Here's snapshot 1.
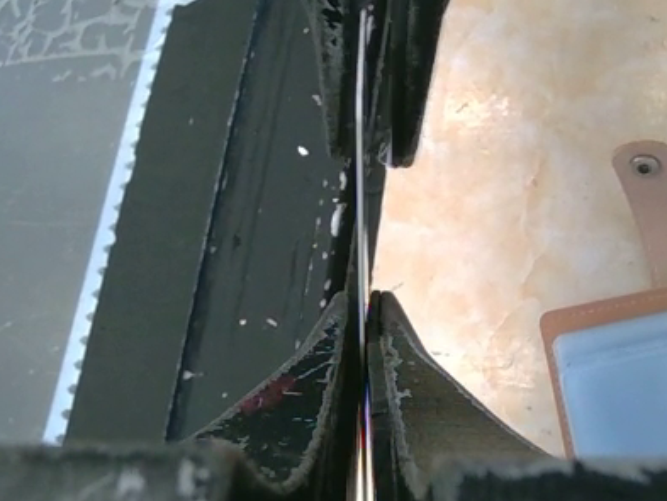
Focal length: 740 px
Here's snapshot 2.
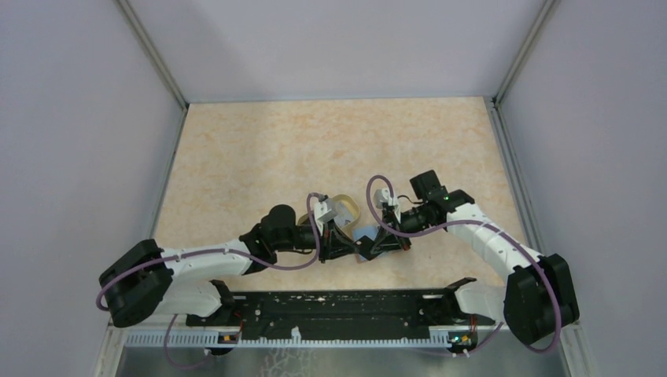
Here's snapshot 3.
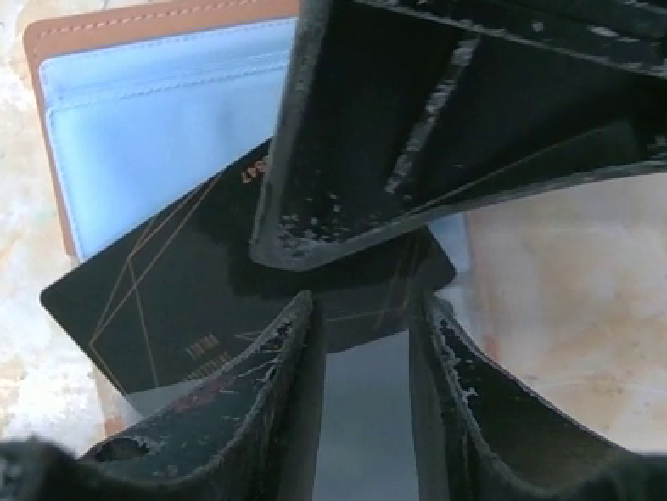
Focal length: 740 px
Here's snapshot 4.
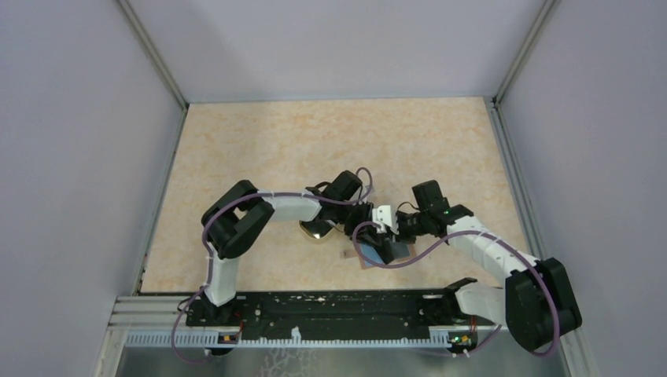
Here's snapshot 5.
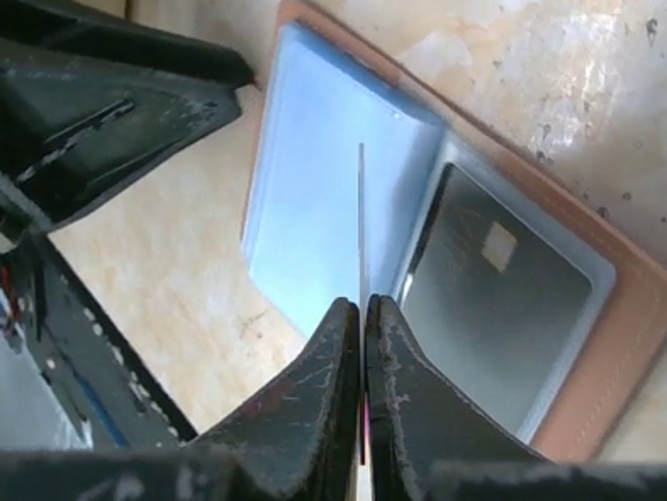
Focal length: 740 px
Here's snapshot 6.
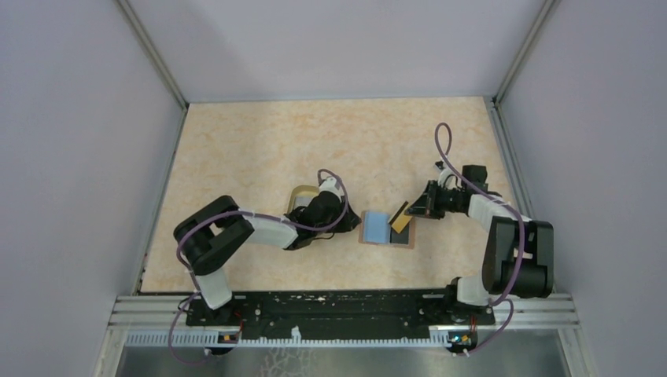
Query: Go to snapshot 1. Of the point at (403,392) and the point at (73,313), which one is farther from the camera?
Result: The point at (73,313)
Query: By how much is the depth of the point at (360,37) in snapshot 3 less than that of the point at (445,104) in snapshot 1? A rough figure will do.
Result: 196 mm
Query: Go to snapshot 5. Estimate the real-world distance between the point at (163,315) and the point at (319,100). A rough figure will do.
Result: Approximately 211 mm
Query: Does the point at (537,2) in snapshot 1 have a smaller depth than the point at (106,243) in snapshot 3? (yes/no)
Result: No
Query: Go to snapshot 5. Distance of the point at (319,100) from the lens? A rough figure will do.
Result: Approximately 221 mm
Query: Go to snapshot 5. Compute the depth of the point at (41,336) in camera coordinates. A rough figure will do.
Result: Approximately 589 mm
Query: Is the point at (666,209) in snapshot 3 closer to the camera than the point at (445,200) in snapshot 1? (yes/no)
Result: Yes
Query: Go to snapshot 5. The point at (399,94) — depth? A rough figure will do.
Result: Approximately 207 mm
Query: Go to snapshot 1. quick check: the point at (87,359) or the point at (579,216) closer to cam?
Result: The point at (579,216)
